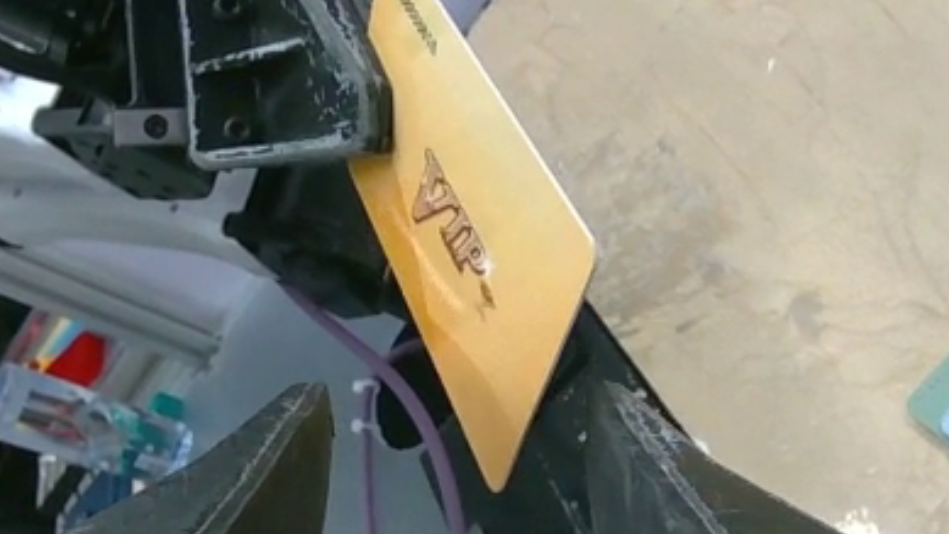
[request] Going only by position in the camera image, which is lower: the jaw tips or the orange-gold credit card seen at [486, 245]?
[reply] The jaw tips
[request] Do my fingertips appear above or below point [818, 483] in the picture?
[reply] Above
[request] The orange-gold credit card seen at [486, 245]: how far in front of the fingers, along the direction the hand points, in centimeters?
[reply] 1.9 cm
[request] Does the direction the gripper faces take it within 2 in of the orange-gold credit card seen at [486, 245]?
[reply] Yes
